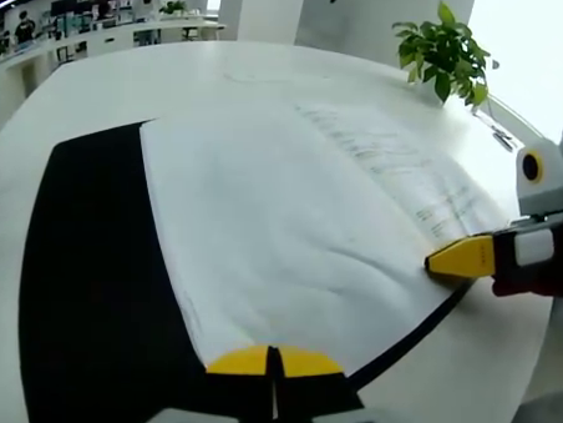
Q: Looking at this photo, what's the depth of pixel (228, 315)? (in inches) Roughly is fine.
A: 5 in
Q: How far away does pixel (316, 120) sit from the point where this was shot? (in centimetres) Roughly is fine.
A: 32 cm
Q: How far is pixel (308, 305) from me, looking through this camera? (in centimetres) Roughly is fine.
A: 14 cm
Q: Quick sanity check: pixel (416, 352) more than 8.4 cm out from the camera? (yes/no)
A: yes
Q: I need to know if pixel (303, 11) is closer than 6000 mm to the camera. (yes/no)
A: yes
